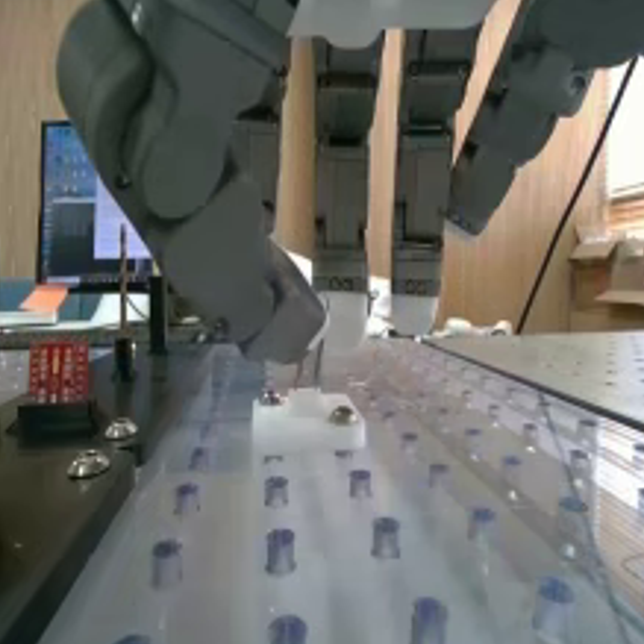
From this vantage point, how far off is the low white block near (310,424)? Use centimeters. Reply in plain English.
From the lens, the low white block near (310,424) is about 14.2 centimeters away.
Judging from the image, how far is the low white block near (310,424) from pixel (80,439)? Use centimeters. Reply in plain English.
The straight-line distance between the low white block near (310,424) and pixel (80,439) is 7.4 centimeters.
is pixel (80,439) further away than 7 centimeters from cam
yep
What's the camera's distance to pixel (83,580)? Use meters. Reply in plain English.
The range from the camera to pixel (83,580) is 0.079 meters.
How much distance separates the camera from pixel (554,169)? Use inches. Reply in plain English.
Looking through the camera, pixel (554,169) is about 117.6 inches away.
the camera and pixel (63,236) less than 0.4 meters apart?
nope
